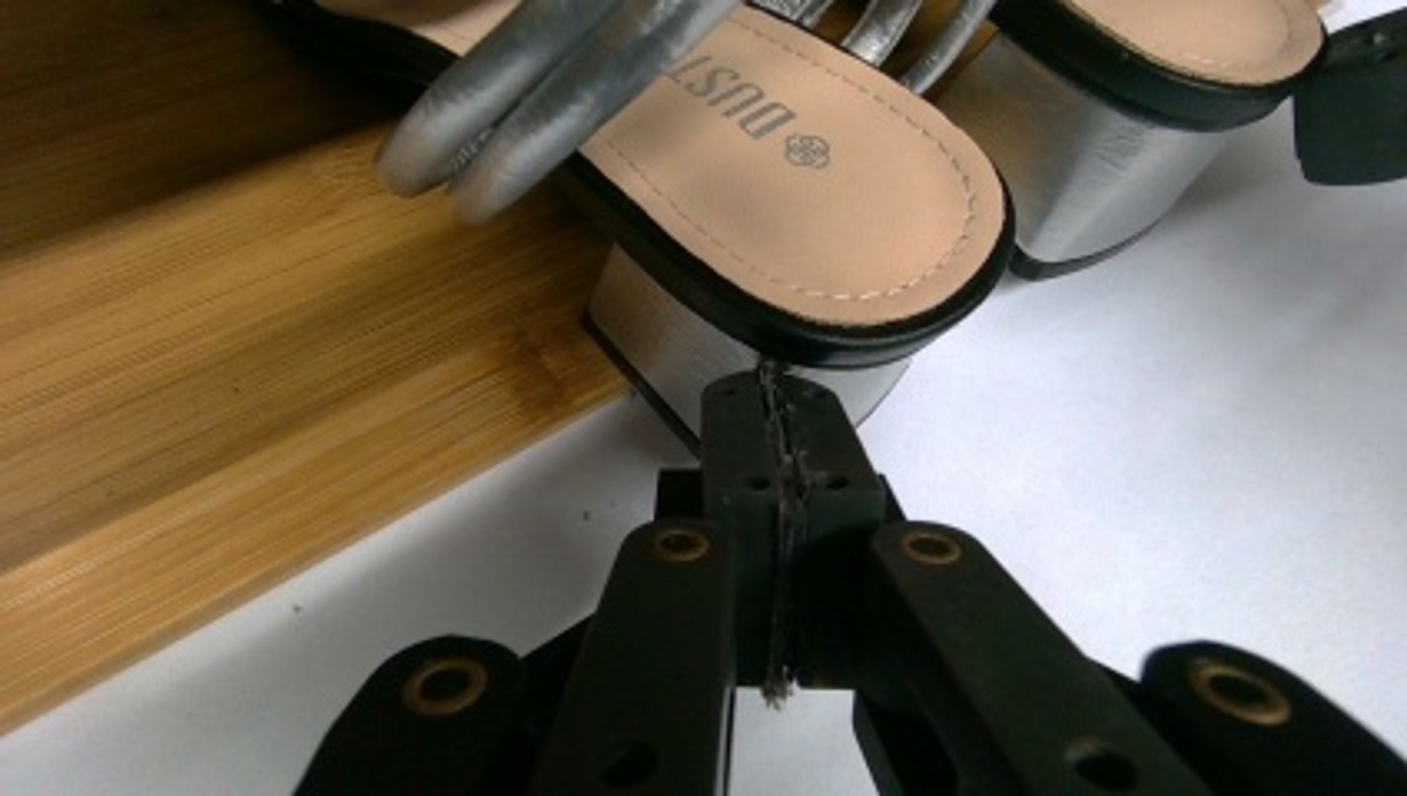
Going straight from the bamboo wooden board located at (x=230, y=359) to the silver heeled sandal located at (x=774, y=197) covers 104 mm.
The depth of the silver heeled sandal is 98 mm.
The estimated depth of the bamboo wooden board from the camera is 131 mm.
